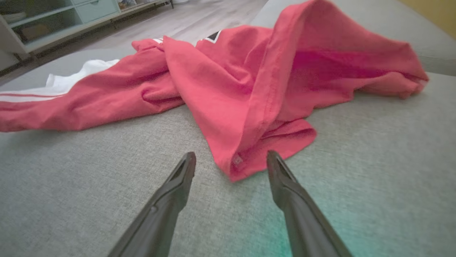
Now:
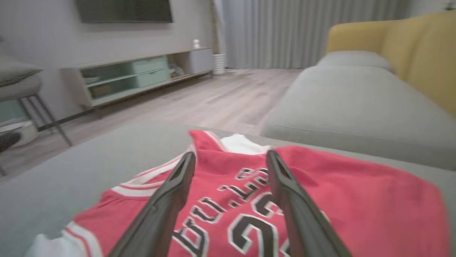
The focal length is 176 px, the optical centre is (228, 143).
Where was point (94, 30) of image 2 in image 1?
out of view
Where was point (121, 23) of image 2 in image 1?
out of view
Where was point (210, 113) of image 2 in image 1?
hidden
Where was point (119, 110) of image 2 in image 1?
[63, 55]
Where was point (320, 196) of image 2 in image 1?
[310, 96]
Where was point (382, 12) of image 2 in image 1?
out of view
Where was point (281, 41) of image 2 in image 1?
out of view
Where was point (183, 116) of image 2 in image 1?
hidden
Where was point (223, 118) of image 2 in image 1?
hidden
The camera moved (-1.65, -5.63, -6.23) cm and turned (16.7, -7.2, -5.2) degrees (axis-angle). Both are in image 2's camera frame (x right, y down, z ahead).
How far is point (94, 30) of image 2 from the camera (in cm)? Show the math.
Same point in image 1: out of view, so can't triangulate
Depth ≈ 177.0 cm
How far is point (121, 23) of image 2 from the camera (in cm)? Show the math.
Same point in image 1: out of view, so can't triangulate
Depth ≈ 196.9 cm
